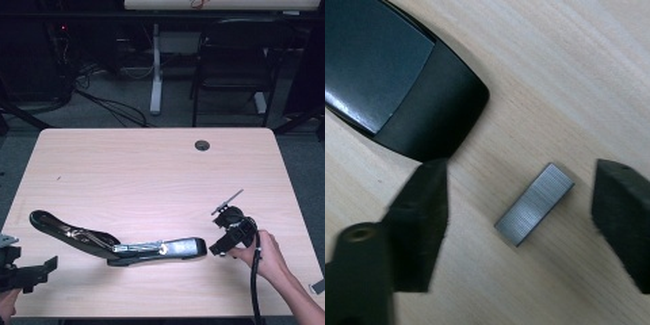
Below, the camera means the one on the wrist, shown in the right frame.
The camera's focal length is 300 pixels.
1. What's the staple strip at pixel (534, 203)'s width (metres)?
I'd say 0.013 m.
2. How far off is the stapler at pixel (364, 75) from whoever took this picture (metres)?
Roughly 0.115 m.
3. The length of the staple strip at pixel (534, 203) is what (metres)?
It measures roughly 0.036 m.
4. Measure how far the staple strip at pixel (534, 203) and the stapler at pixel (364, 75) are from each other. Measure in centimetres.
The distance is about 8.5 cm.
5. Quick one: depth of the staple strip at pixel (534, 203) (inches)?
Its depth is about 4.8 in.
